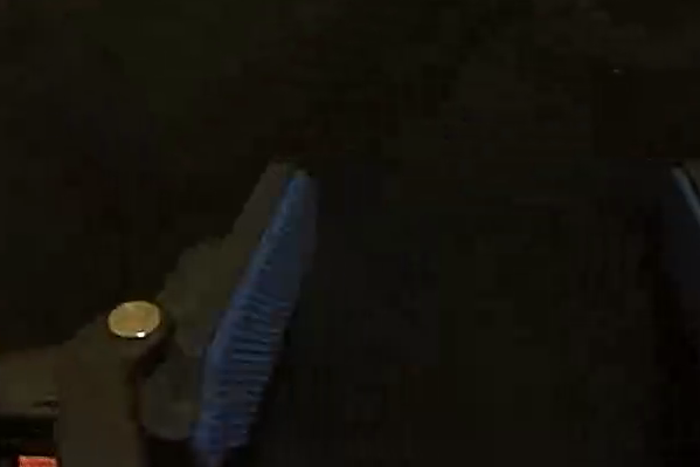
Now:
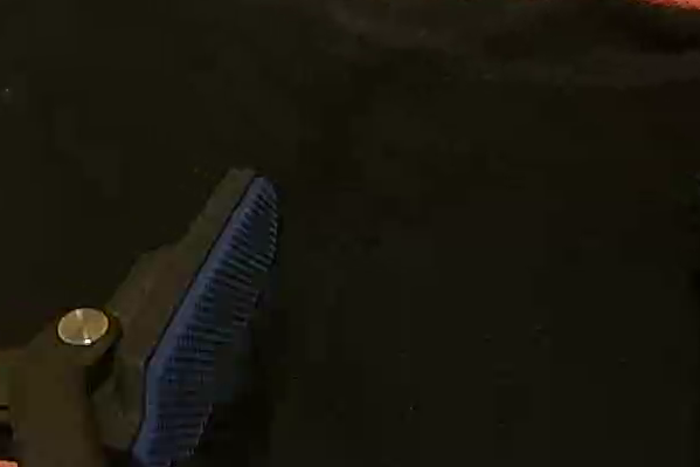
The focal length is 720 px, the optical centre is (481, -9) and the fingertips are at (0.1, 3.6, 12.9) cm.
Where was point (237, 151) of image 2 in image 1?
[297, 102]
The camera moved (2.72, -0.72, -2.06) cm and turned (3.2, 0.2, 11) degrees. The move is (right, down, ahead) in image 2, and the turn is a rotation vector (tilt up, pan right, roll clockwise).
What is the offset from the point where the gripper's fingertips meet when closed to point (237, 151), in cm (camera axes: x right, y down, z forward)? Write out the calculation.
Same point in image 1: (297, 102)
Lens distortion: too large to triangulate
Depth ≈ 16.4 cm
Right of the camera ≈ -5.9 cm
Down from the camera ≈ 3.9 cm
From the fingertips = (right, down, depth) - fingertips = (-5.9, 3.9, 16.4) - (0.1, 3.6, 12.9) = (-6.0, 0.3, 3.5) cm
Between the fingers? no
